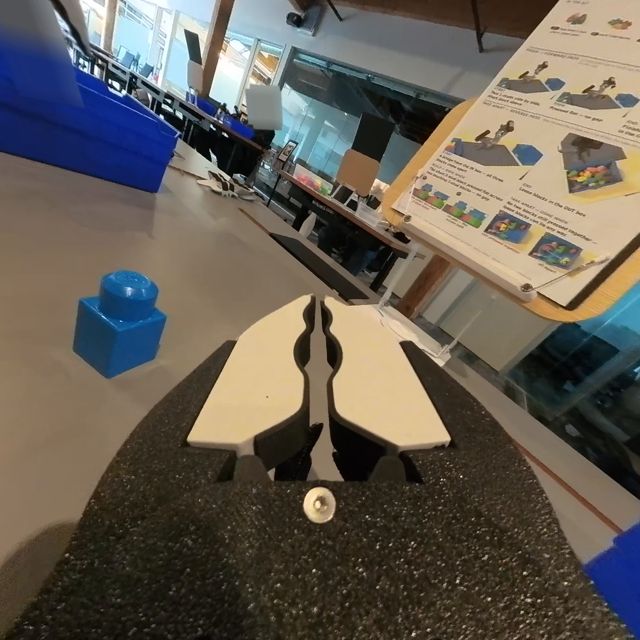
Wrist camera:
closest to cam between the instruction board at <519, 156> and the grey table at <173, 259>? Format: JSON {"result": "grey table"}
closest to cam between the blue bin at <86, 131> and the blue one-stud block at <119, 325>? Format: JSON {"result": "blue one-stud block"}
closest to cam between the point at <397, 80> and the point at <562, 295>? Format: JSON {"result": "point at <562, 295>"}
